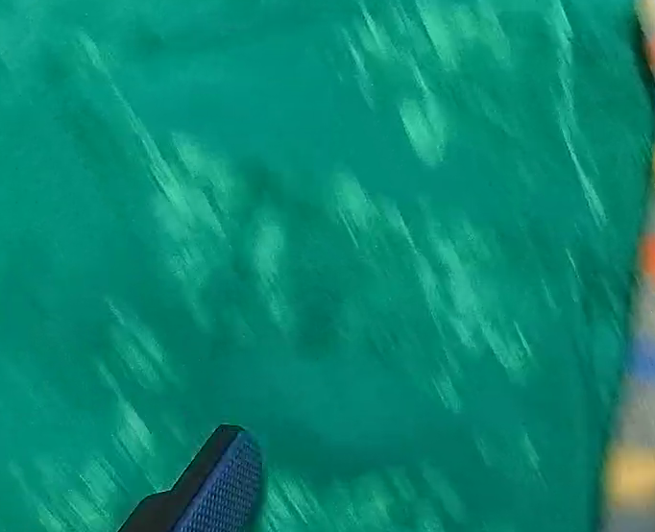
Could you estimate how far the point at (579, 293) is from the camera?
130 millimetres
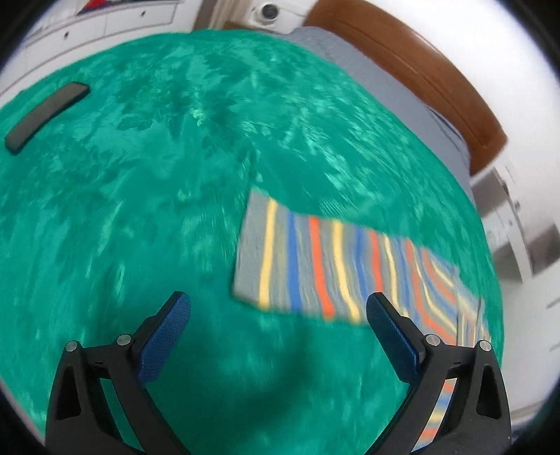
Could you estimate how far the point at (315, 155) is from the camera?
263 millimetres
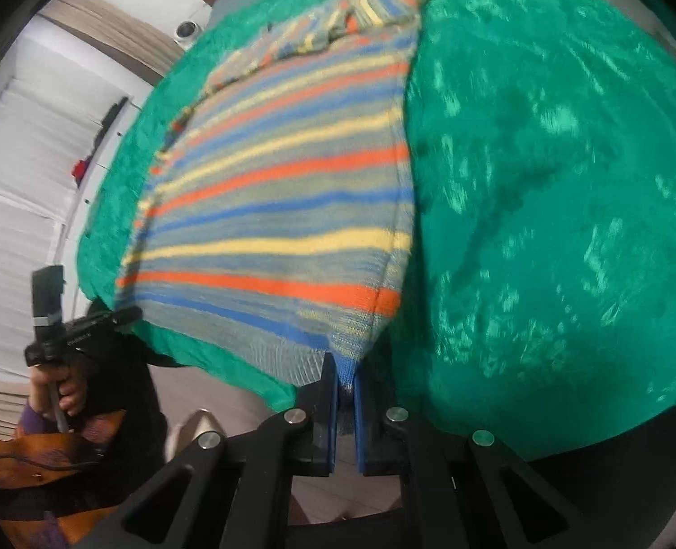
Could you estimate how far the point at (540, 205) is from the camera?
101 millimetres
